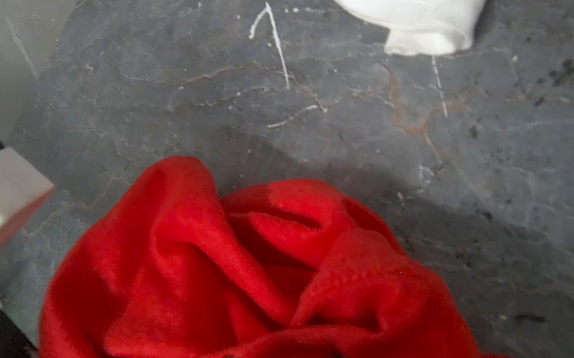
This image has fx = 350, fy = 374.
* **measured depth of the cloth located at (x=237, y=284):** 5.3 inches
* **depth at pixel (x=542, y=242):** 4.6 inches
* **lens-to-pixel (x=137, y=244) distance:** 5.8 inches
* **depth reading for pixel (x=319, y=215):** 5.1 inches
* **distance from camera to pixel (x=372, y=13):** 6.5 inches
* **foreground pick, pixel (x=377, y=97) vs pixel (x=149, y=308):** pixel (x=149, y=308)
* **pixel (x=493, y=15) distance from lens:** 5.7 inches
